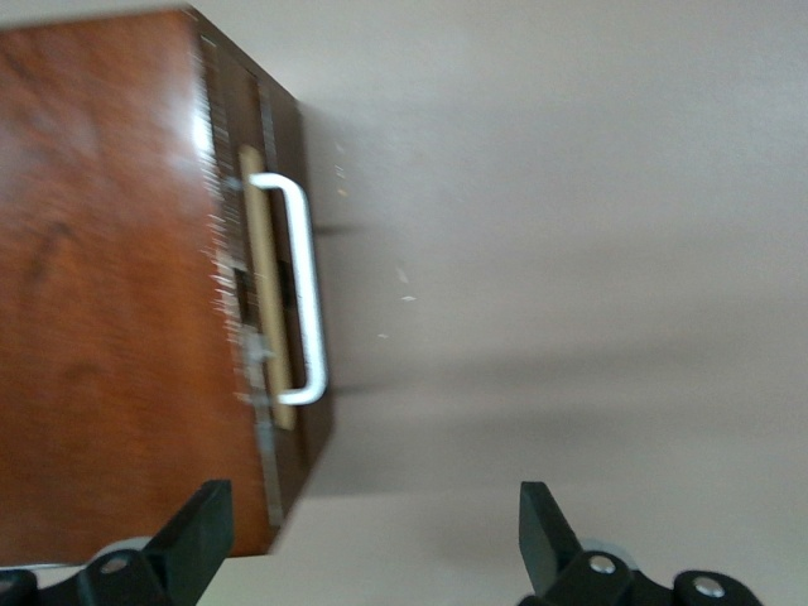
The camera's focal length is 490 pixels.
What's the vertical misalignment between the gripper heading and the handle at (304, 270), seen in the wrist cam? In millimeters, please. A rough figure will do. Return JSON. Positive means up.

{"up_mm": 73}

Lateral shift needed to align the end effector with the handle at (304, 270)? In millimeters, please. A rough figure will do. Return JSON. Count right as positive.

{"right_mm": -63}

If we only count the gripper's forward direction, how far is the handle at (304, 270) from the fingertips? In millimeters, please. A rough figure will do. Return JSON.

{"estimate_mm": 189}

